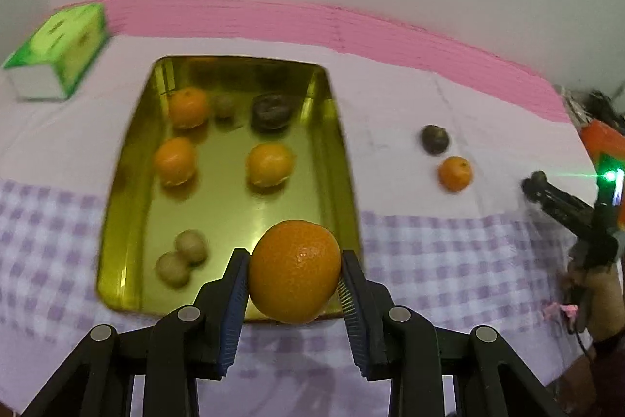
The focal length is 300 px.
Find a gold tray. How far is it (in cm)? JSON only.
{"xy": [121, 190], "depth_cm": 21.0}
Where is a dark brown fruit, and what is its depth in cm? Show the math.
Position in the image: (271, 111)
Endpoints: (252, 112), (291, 112)
Span in pixels = 291 − 252 = 39 px
True span ≈ 4.0 cm
Distance from the camera = focal length × true span / span in pixels = 300 × 4.0 / 39 = 30.8 cm
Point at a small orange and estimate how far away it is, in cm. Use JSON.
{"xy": [455, 172], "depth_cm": 29.3}
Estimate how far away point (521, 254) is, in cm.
26.8
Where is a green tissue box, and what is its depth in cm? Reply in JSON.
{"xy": [58, 55], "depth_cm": 24.6}
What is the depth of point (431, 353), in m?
0.06
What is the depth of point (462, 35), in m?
0.43
